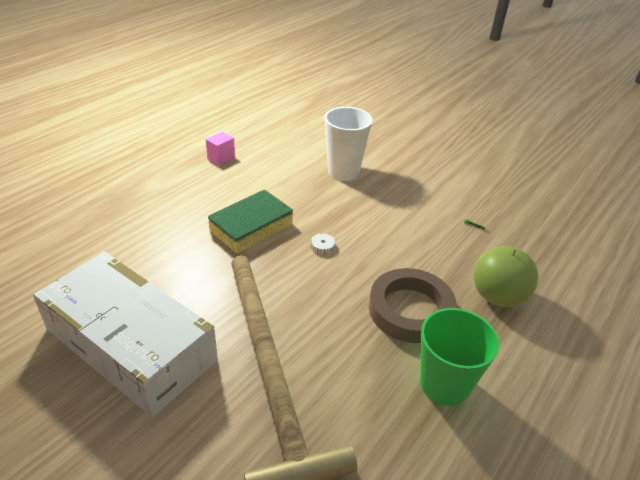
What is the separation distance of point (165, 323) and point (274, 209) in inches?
11.21

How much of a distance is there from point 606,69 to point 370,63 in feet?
1.937

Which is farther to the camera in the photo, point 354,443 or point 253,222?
point 253,222

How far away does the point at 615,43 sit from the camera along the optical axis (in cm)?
154.8

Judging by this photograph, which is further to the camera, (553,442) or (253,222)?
(253,222)

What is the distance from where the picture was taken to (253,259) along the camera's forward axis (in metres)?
0.820

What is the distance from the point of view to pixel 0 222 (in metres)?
0.855

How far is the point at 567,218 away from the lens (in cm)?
93.1

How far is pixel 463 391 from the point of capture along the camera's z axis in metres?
0.624

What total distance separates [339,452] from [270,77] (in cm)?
92.8

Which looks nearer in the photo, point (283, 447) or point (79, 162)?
point (283, 447)

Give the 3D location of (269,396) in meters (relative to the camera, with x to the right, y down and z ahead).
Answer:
(-0.056, 0.172, 0.624)

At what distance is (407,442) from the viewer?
2.004 feet

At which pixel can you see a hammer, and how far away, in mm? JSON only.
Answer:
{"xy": [282, 399], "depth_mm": 615}

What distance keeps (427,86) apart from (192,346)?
896mm

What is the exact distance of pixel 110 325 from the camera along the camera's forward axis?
63.3 cm

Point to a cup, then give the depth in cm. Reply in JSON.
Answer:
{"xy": [346, 141], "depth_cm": 92.1}

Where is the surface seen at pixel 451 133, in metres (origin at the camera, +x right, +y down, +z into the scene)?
(0.261, -0.211, 1.127)

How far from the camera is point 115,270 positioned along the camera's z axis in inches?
27.55
